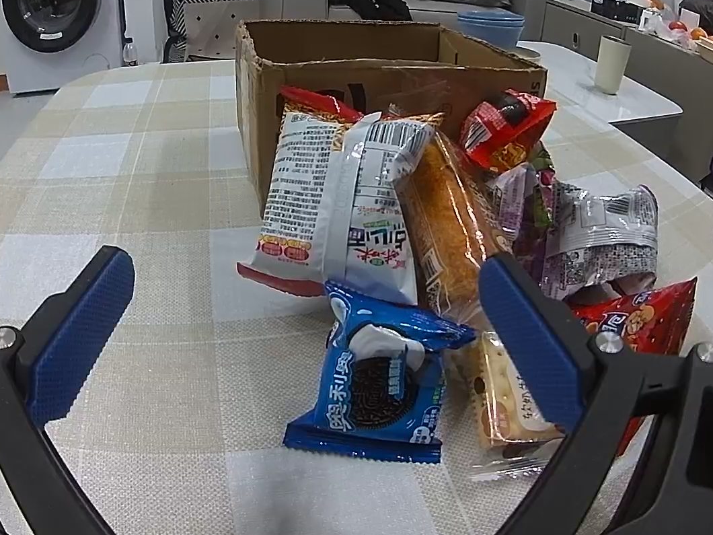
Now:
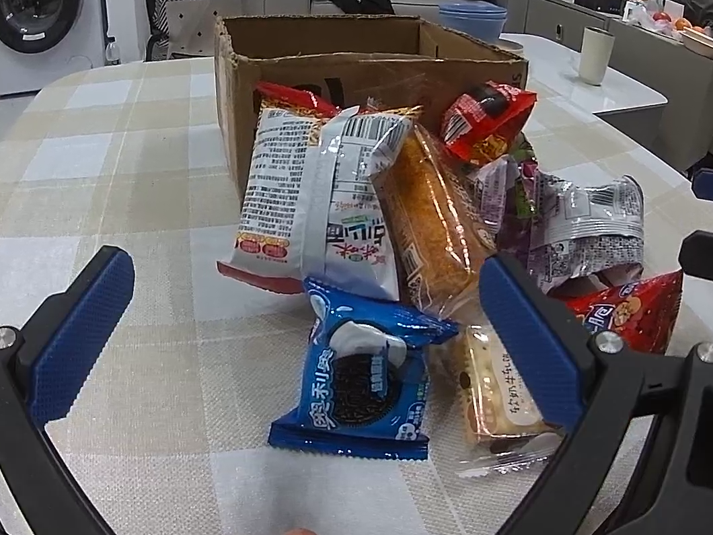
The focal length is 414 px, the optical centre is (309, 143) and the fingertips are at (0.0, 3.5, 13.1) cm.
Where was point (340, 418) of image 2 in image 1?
[356, 420]
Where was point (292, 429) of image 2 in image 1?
[308, 430]
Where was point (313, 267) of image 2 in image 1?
[334, 270]
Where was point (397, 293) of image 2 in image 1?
[415, 298]
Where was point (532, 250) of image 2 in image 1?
[548, 257]
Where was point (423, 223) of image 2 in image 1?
[443, 228]
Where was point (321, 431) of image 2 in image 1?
[337, 433]
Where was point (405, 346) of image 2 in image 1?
[423, 349]
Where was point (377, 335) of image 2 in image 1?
[396, 339]
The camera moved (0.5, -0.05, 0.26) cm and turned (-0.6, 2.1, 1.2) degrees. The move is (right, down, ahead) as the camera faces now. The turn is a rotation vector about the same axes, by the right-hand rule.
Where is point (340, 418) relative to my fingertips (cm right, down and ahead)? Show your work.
In image 1: (356, 420)
Lens distortion: too large to triangulate
Depth ≈ 17.2 cm
Right of the camera ≈ 1.5 cm
Down from the camera ≈ 13.6 cm
Offset = (right, down, depth) - fingertips = (1.5, 13.6, 17.2) - (0.0, 3.5, 13.1) = (1.5, 10.1, 4.1) cm
Between the fingers? no
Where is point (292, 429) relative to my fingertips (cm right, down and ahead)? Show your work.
In image 1: (308, 430)
Lens distortion: too large to triangulate
Depth ≈ 18.1 cm
Right of the camera ≈ -0.9 cm
Down from the camera ≈ 15.1 cm
Offset = (right, down, depth) - fingertips = (-0.9, 15.1, 18.1) - (0.0, 3.5, 13.1) = (-0.9, 11.6, 5.0) cm
Between the fingers? no
